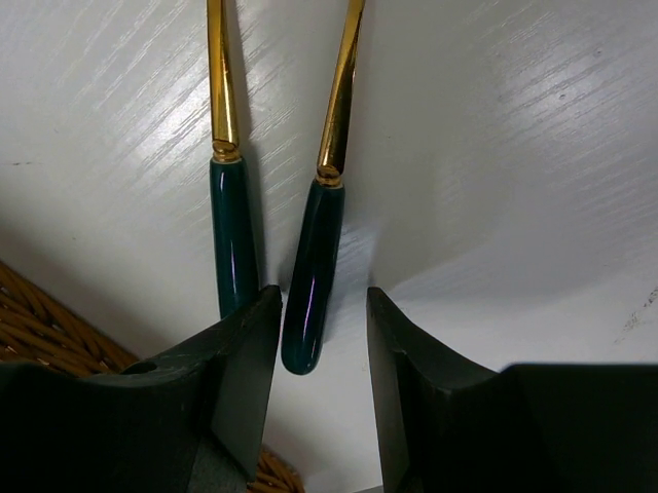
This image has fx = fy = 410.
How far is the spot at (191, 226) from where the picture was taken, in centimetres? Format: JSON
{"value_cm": 13.8}
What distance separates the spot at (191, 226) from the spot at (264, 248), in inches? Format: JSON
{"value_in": 1.0}
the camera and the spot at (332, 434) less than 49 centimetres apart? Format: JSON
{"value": true}
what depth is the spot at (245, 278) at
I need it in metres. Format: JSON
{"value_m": 0.136}
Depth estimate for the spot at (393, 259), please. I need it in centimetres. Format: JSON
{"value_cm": 13.9}
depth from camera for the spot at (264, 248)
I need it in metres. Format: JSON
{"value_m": 0.141}
